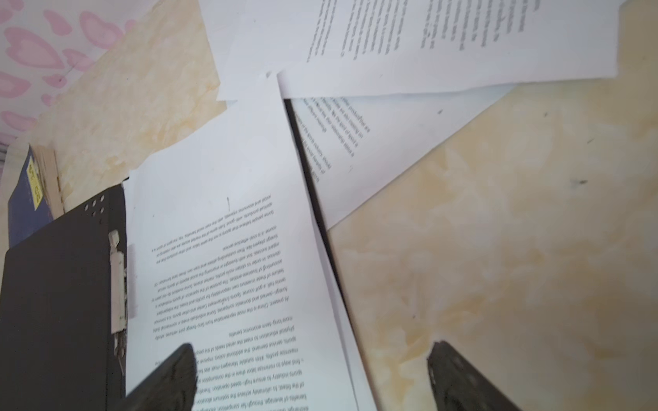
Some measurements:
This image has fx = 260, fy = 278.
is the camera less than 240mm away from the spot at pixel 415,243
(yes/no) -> yes
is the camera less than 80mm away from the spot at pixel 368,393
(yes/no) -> no
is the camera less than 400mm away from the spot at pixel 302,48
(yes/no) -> yes
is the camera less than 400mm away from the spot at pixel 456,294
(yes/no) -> yes
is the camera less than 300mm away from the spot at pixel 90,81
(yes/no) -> no
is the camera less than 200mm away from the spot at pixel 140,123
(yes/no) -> no
